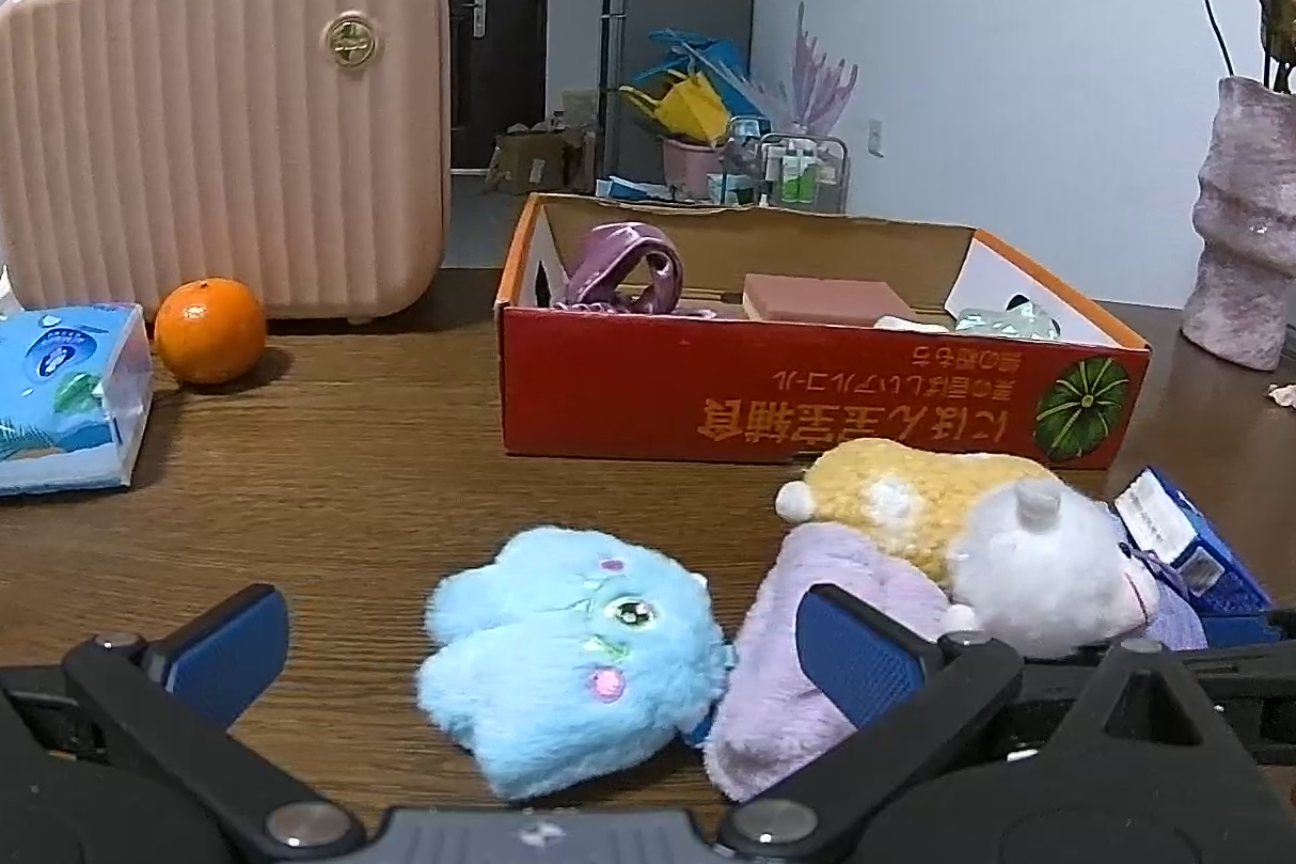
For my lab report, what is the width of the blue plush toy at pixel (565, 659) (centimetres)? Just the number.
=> 8.7
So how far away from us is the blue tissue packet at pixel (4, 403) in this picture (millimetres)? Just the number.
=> 290
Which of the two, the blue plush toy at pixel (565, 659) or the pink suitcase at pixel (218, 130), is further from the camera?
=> pink suitcase
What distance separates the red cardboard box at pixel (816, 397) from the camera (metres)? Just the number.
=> 0.336
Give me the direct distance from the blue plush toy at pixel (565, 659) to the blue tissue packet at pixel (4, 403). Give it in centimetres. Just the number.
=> 26.4
